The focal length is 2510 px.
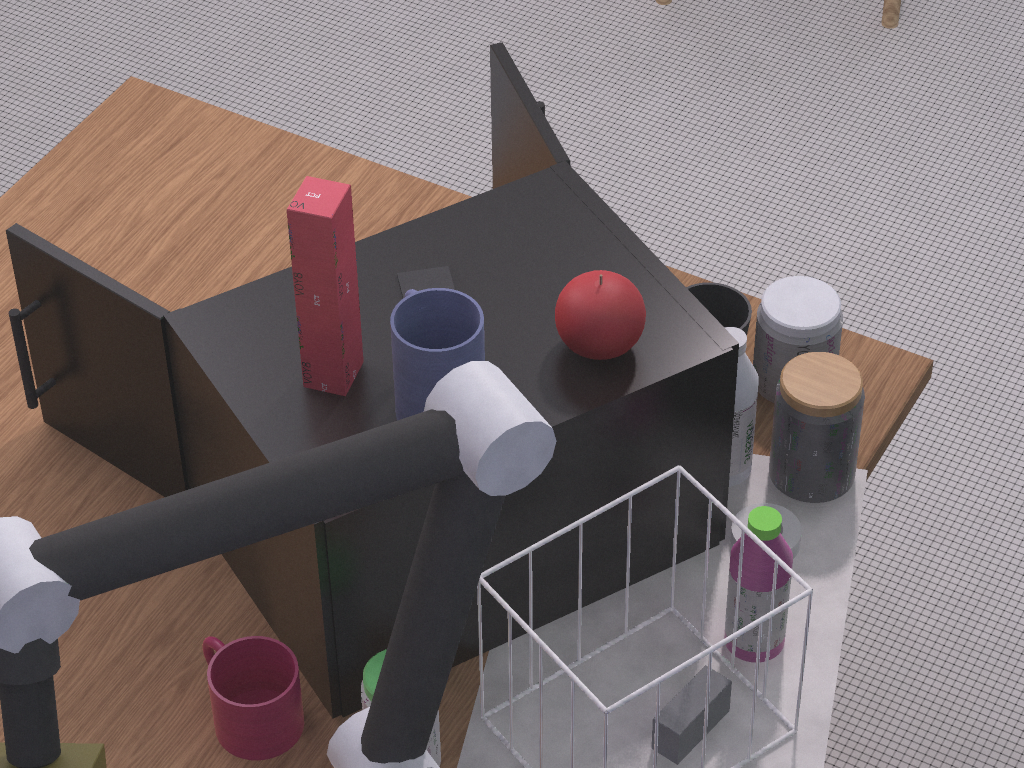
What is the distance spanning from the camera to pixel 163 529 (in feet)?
6.058

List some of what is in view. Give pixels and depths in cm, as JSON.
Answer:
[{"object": "jar", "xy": [816, 427], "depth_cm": 240.1}]

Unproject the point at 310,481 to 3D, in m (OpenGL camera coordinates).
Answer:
(-0.148, -0.072, -1.845)

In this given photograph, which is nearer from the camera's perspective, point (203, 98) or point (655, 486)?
point (655, 486)

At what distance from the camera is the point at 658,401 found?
7.386 ft

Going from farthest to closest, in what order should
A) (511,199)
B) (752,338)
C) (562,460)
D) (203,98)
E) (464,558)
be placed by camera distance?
(203,98), (752,338), (511,199), (562,460), (464,558)

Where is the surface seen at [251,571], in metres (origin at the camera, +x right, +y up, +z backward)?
(-0.245, -0.176, -2.363)

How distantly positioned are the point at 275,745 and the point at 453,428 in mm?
533

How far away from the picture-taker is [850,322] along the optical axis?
12.031 feet

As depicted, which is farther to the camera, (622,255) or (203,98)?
(203,98)

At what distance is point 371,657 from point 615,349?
35.5cm

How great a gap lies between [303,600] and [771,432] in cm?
57.0

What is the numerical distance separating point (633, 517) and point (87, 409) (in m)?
0.564

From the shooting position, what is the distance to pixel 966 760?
10.170 feet

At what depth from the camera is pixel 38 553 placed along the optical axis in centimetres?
185.3

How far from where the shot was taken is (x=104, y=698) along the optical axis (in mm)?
2318

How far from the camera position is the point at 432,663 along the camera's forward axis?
1969 millimetres

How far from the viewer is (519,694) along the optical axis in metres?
2.308
